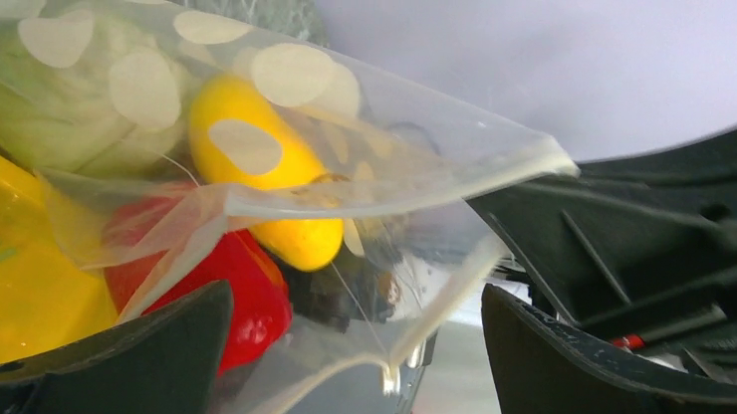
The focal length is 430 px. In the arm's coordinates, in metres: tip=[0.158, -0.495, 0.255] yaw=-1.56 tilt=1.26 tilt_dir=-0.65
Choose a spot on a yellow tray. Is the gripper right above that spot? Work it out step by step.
Yellow tray: pixel (32, 304)
Spot straight below the gripper: (21, 260)
Offset right in the picture ≈ 0.006 m
Offset up in the picture ≈ -0.028 m
Picture right, in the arm's axes = (cos(yaw), sin(yaw)) = (cos(-1.56), sin(-1.56)) = (0.011, -1.000)
Picture up, in the arm's axes = (-sin(yaw), cos(yaw)) = (1.000, 0.011)
Move = offset right * picture right + offset up * picture up = 0.006 * (0.011, -1.000) + (-0.028) * (1.000, 0.011) = (-0.028, -0.006) m
New position = tip + move = (0.158, -0.495) + (-0.028, -0.006) = (0.130, -0.501) m
Length of the move = sqrt((-0.028)^2 + (-0.006)^2) = 0.029 m
Lined up (within 0.02 m)? 0.029 >= 0.02, so no
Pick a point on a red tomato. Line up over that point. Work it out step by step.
Red tomato: pixel (238, 263)
Spot straight below the gripper: (21, 260)
Offset right in the picture ≈ 0.011 m
Offset up in the picture ≈ 0.006 m
Picture right, in the arm's axes = (cos(yaw), sin(yaw)) = (cos(-1.56), sin(-1.56)) = (0.011, -1.000)
Picture up, in the arm's axes = (-sin(yaw), cos(yaw)) = (1.000, 0.011)
Move = offset right * picture right + offset up * picture up = 0.011 * (0.011, -1.000) + 0.006 * (1.000, 0.011) = (0.006, -0.011) m
New position = tip + move = (0.158, -0.495) + (0.006, -0.011) = (0.164, -0.506) m
Length of the move = sqrt(0.006^2 + (-0.011)^2) = 0.013 m
Lined up before the move (within 0.02 m)? 0.013 < 0.02, so yes
